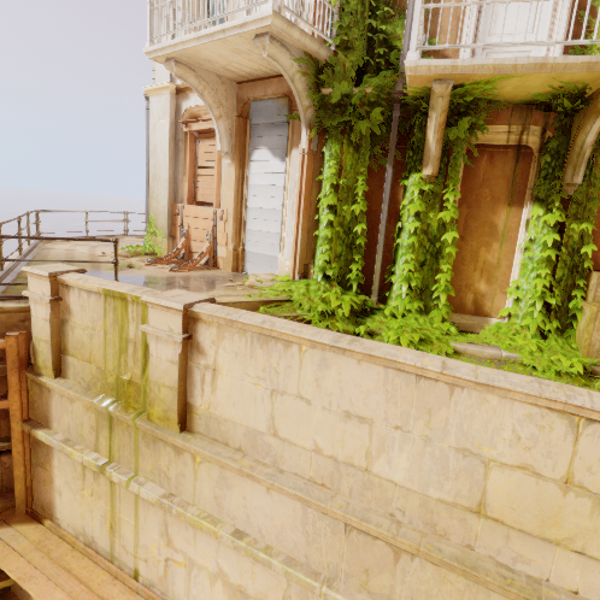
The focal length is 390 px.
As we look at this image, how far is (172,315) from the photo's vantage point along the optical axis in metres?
4.27

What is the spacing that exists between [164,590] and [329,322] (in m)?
4.52

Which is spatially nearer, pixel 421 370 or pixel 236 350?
pixel 421 370

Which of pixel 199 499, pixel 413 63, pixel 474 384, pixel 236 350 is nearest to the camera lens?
pixel 474 384

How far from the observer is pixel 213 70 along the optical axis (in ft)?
27.0

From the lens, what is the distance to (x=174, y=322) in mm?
4276

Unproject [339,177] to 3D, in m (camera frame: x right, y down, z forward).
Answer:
(0.79, -2.49, 7.68)

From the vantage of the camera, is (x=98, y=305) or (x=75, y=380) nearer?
(x=98, y=305)

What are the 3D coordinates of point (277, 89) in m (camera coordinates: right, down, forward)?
(-0.50, -4.65, 8.28)

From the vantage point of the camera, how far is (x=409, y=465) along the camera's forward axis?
3.41 metres

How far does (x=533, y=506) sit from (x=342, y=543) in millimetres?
1709

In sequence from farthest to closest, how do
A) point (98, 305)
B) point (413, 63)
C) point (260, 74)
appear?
1. point (260, 74)
2. point (413, 63)
3. point (98, 305)

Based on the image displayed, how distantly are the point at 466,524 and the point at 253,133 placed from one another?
28.4ft

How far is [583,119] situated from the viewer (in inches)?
233

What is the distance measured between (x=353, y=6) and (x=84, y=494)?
9362mm

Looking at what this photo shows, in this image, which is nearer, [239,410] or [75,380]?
[239,410]

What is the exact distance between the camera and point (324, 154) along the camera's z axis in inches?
304

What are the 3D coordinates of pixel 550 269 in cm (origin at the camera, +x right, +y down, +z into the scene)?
(450, -57, 690)

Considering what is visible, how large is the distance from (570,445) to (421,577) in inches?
67.8

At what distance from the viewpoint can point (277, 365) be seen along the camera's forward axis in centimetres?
386

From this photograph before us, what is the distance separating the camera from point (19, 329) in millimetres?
5776

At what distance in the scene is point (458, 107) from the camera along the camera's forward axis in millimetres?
6431

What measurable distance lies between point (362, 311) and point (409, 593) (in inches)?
190
